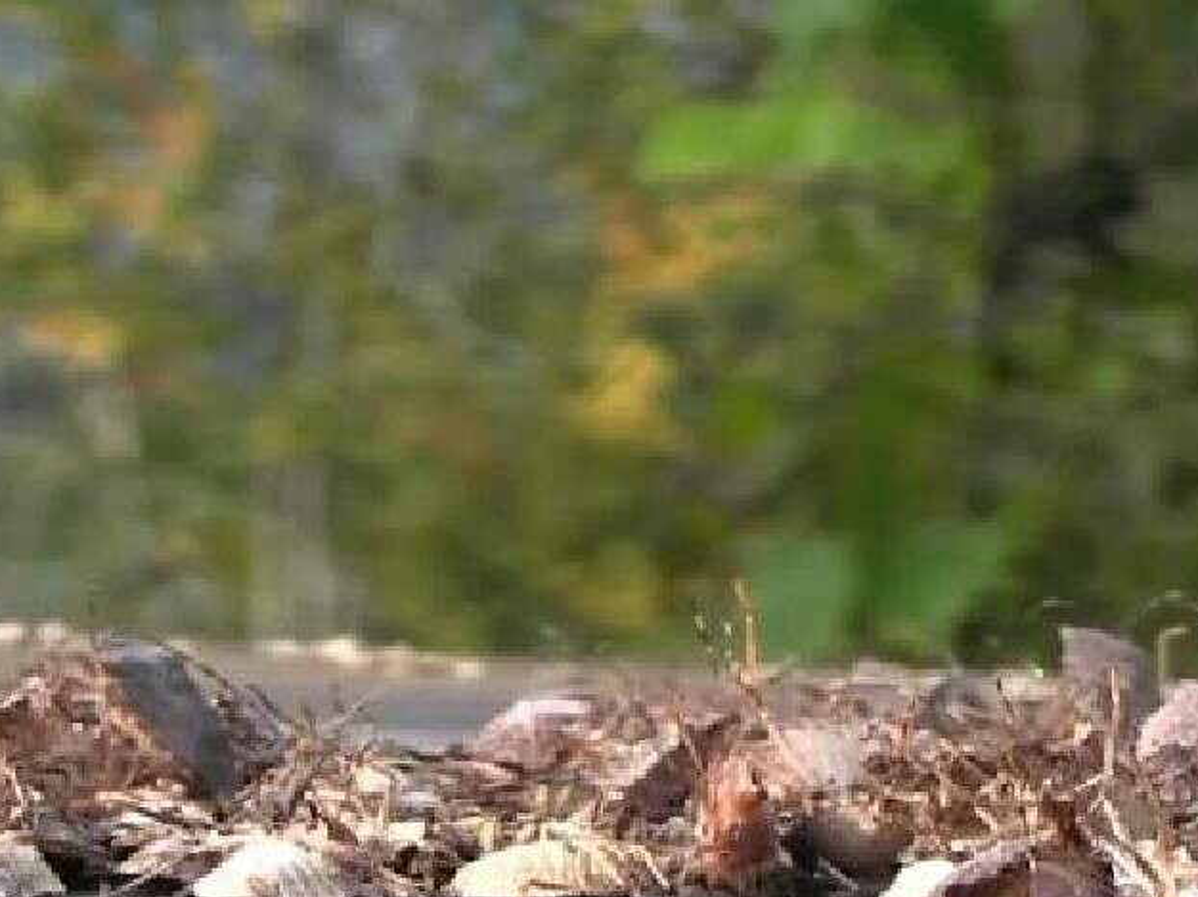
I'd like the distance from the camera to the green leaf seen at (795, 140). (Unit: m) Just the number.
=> 1.24
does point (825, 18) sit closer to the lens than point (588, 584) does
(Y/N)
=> Y
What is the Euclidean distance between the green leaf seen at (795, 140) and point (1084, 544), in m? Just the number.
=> 0.16
